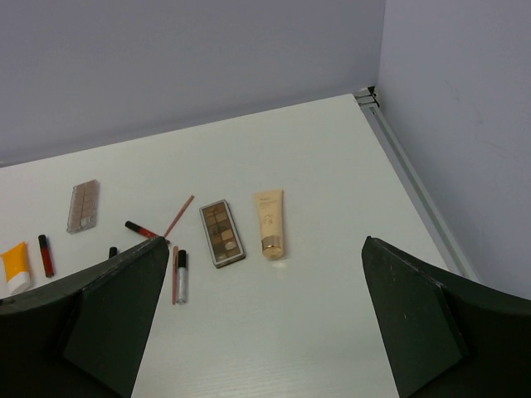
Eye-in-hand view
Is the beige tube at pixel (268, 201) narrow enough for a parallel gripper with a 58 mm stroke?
Yes
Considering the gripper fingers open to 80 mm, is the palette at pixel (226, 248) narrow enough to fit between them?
Yes
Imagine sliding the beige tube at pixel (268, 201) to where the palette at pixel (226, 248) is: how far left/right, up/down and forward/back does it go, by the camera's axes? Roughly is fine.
Left by 69 mm / down by 76 mm / back by 38 mm
